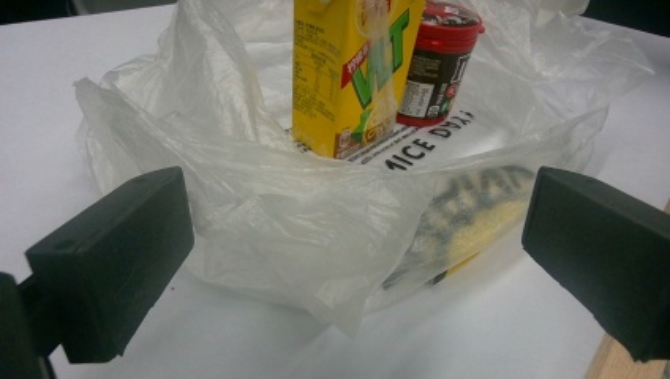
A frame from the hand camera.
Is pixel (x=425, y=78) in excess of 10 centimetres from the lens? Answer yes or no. Yes
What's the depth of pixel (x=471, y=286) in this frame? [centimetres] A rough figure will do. ~17 centimetres
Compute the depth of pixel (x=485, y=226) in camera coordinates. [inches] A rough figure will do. ~7 inches
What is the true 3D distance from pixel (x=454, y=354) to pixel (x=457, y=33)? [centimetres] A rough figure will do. ~19 centimetres
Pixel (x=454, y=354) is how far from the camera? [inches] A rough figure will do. ~6 inches
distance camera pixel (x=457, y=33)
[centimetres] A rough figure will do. ~22 centimetres
